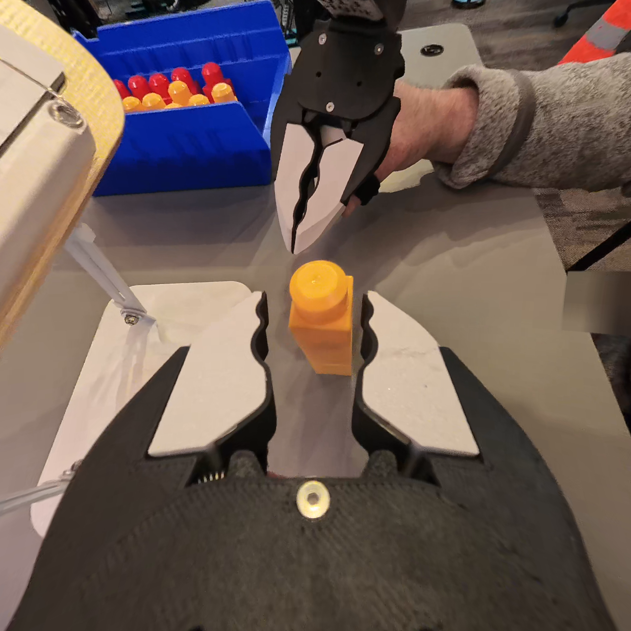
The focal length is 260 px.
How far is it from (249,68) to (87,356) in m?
0.435

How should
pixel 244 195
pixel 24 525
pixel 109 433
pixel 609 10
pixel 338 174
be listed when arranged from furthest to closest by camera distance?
pixel 609 10 > pixel 244 195 > pixel 24 525 > pixel 338 174 > pixel 109 433

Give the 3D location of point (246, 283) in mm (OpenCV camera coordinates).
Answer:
(-74, -34, 285)

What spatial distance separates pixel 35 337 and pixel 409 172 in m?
0.467

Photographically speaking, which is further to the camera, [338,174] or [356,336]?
[356,336]

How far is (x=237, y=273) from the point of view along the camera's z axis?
11.47 inches

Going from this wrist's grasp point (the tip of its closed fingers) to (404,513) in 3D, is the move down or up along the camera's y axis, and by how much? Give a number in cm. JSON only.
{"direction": "down", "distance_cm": 4.6}

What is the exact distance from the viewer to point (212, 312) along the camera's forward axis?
272 mm

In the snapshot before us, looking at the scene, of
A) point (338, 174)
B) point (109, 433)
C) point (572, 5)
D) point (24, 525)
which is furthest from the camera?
point (572, 5)

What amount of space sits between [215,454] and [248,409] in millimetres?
12

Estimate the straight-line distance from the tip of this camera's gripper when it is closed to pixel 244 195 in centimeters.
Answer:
26.1

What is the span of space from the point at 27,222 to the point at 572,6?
3.198m

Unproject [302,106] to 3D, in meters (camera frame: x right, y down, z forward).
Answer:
(-0.009, -0.152, 0.192)

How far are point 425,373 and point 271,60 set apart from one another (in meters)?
0.484

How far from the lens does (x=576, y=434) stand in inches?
7.61

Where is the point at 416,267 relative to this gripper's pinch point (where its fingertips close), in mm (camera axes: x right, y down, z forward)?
(102, -38, 124)

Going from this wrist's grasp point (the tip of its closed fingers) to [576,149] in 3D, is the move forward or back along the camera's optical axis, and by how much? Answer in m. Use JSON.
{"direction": "forward", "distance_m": 0.105}

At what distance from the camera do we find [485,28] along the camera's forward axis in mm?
1907

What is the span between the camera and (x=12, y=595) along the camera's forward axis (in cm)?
19.7

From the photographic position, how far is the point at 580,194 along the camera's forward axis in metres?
1.225

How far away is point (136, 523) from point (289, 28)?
292.5 cm

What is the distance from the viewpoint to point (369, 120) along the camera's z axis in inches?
7.17

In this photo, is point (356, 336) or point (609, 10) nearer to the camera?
point (356, 336)

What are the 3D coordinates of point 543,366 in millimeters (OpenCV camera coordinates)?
(185, 41, 215)

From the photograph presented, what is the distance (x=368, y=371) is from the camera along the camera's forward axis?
0.266ft

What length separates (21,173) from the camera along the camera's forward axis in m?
0.102

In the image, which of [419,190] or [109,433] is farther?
[419,190]
